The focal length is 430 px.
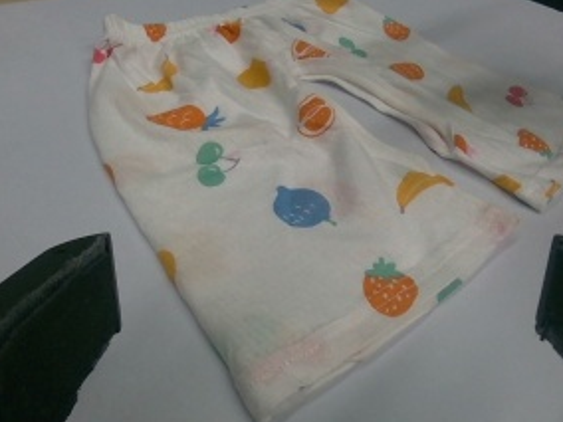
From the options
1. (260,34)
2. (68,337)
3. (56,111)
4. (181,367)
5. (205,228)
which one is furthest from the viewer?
(260,34)

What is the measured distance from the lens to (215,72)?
28.2 centimetres

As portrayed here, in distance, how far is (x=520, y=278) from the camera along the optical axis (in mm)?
196

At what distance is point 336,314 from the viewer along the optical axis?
167 millimetres

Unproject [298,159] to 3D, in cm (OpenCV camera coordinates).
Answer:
(0.9, -2.8, 23.3)

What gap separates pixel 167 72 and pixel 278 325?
0.19m

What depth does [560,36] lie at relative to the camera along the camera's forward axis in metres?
0.43

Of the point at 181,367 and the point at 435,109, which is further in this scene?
the point at 435,109

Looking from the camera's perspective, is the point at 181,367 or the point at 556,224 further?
the point at 556,224

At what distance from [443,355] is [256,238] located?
9.0 cm

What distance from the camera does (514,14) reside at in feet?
1.53

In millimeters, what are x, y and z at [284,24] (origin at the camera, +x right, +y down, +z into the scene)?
(2, -144, 334)

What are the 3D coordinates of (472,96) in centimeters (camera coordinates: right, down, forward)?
(14.1, -8.5, 31.4)

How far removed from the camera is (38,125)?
23.3 cm

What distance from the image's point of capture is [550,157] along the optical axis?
26.6cm

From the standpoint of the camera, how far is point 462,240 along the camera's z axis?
20.3cm

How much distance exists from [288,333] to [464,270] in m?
0.09

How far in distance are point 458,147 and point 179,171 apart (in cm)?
16.0

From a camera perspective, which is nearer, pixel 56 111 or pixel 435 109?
pixel 56 111

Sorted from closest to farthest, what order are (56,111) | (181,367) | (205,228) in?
(181,367)
(205,228)
(56,111)

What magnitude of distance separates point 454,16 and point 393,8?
0.07m

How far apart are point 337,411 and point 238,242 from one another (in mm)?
80

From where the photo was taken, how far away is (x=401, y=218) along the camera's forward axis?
210 millimetres
